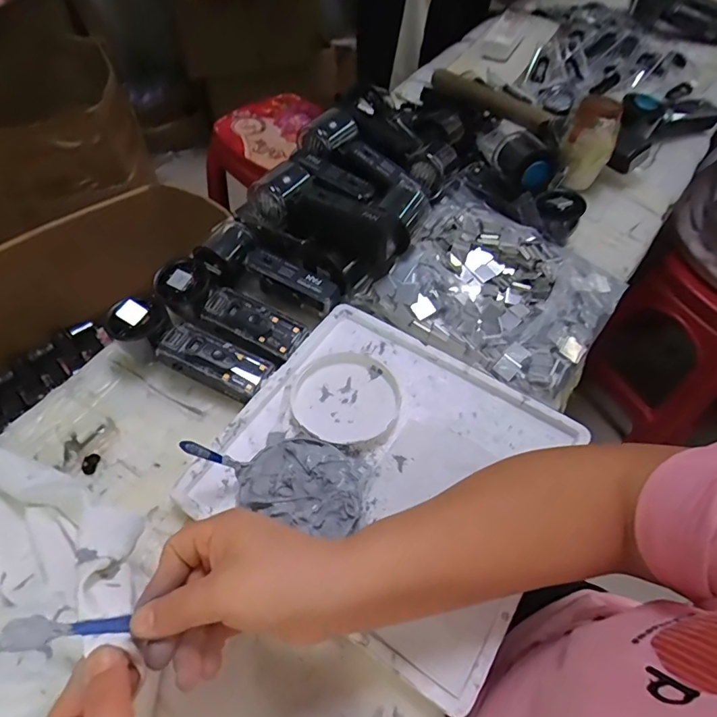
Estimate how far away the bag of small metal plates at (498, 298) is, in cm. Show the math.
Endpoints: (390, 269), (581, 375)
Physical size ≈ 23.3 cm
Apparent size = √((581 − 390)² + (375 − 269)²) = 218 px
Focal length ≈ 490 px
Distance from the camera = focal length × physical size ÷ apparent size = 490 × 23.3 ÷ 218 = 52.4 cm
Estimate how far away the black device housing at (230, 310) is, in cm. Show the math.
Endpoints: (160, 269), (292, 352)
Physical size ≈ 16.0 cm
Apparent size = √((292 − 160)² + (352 − 269)²) = 156 px
Distance from the camera = focal length × physical size ÷ apparent size = 490 × 16.0 ÷ 156 = 50.3 cm
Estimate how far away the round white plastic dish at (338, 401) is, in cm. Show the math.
Endpoints: (289, 399), (401, 399)
Physical size ≈ 10.5 cm
Apparent size = 401 − 289 = 112 px
Distance from the camera = focal length × physical size ÷ apparent size = 490 × 10.5 ÷ 112 = 45.9 cm
